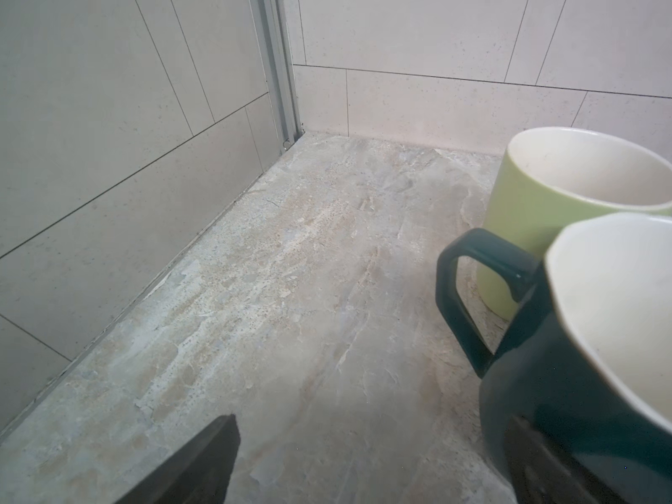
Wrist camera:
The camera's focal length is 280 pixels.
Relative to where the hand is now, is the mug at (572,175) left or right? right
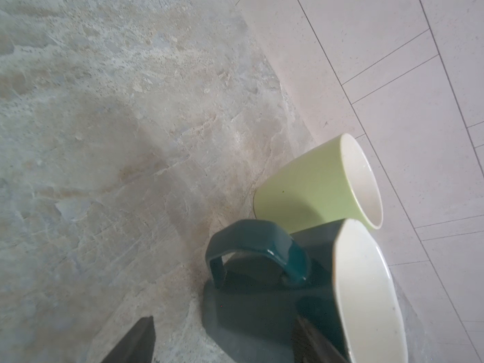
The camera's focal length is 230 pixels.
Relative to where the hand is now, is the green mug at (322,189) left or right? right
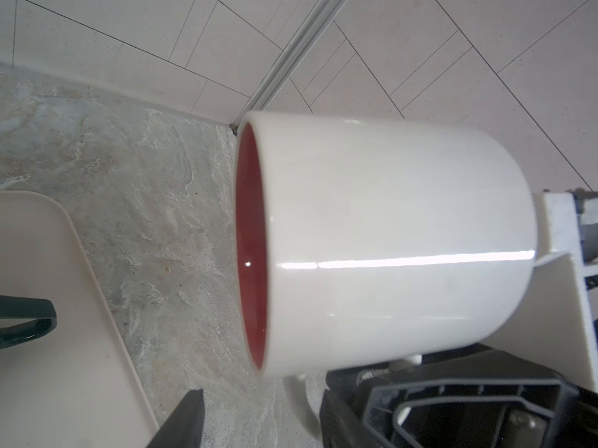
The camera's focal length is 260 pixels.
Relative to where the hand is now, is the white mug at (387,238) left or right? right
